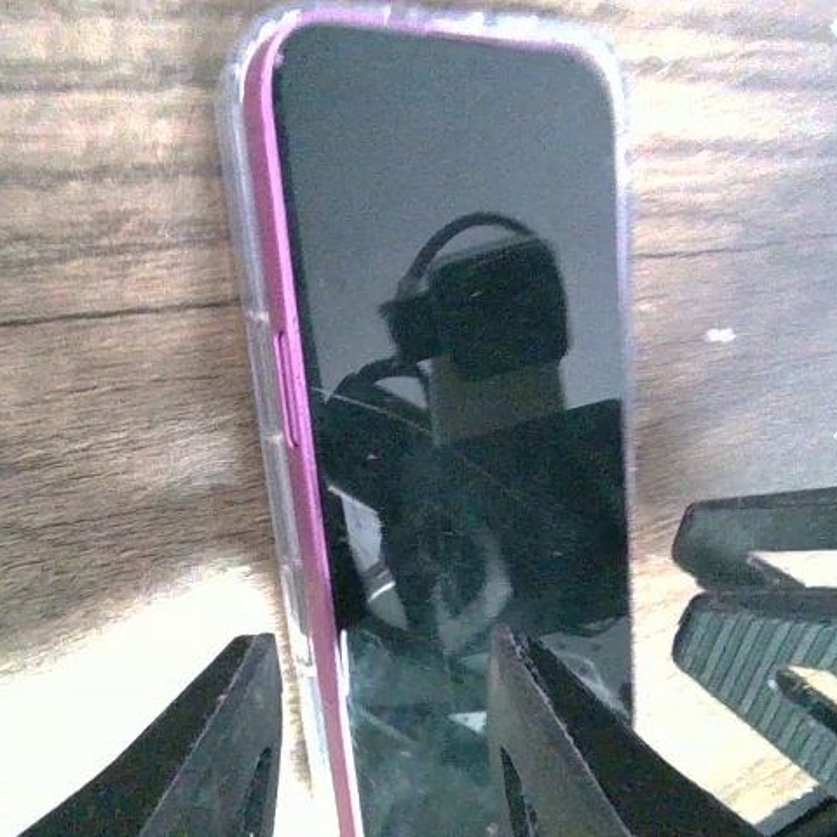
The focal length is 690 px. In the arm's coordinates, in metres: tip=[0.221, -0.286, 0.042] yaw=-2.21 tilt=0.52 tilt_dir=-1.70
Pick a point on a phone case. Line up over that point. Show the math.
Phone case: at (246, 131)
Going straight down, the gripper lands at: (330, 615)
Gap right in the image ≈ -0.009 m
Gap up in the image ≈ 0.076 m
Image right, in the arm's axes = (cos(yaw), sin(yaw)) = (cos(-2.21), sin(-2.21)) = (-0.597, -0.803)
Image up, in the arm's axes = (-sin(yaw), cos(yaw)) = (0.803, -0.597)
Move = gap right · image right + gap up · image up = -0.009 · (-0.597, -0.803) + 0.076 · (0.803, -0.597) = (0.066, -0.038) m
Goal = tip + move = (0.221, -0.286) + (0.066, -0.038) = (0.287, -0.324) m
Length of the move = √(0.066² + (-0.038)²) = 0.076 m
Lined up already (within 0.02 m)? 0.076 ≥ 0.02, so no
